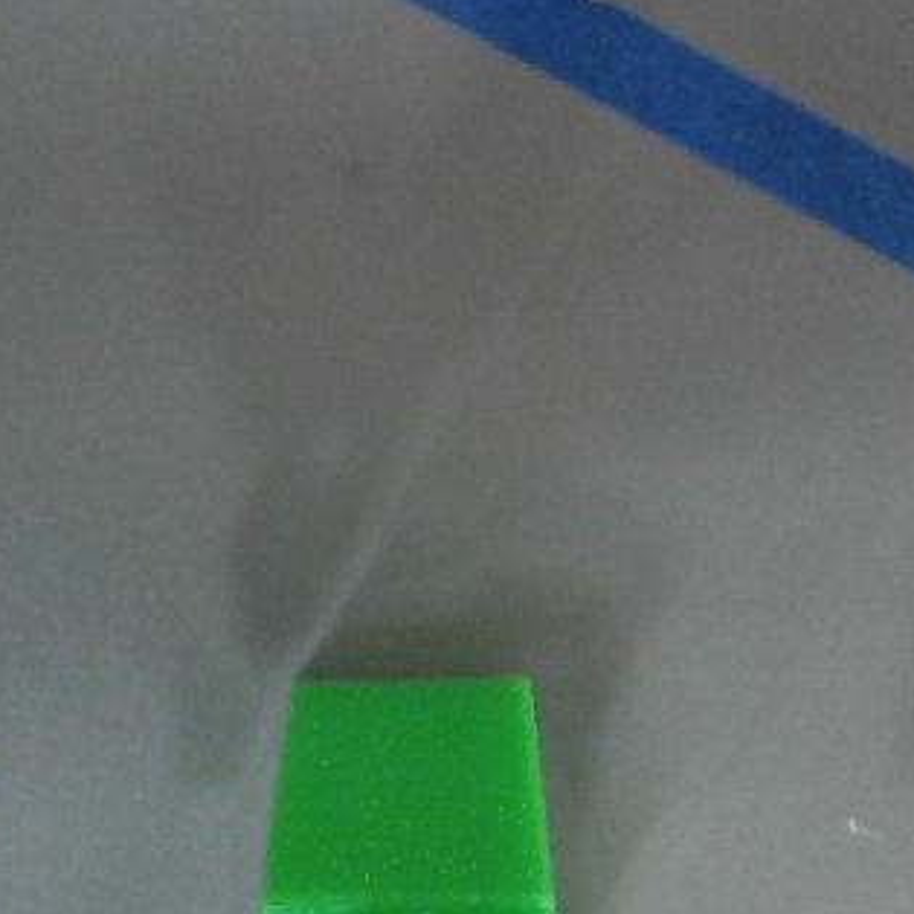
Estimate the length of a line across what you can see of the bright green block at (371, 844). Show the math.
Physical size ≈ 3.1 cm
Edge pixels: (268, 844), (549, 844)
Size in the image = 549 - 268 = 281 px
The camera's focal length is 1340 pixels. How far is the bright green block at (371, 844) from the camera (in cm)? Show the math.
Distance from the camera = focal length * physical size / size in the image = 1340 * 3.1 / 281 = 14.8 cm
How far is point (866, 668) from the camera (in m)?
0.17
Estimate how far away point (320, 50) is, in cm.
14.3
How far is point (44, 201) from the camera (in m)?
0.15
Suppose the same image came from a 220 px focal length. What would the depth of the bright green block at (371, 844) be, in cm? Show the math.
Distance from the camera = focal length * physical size / size in the image = 220 * 3.1 / 281 = 2.4 cm
